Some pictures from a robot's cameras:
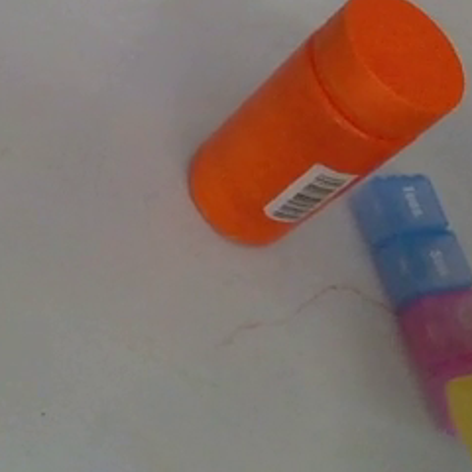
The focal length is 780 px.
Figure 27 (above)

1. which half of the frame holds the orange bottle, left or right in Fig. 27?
right
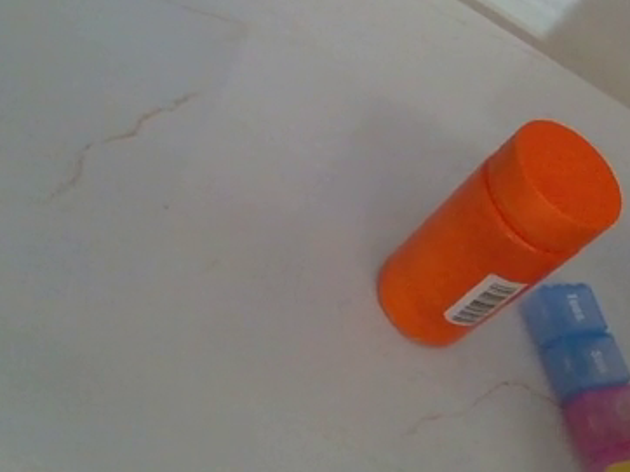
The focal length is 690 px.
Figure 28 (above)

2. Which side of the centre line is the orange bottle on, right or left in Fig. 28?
right
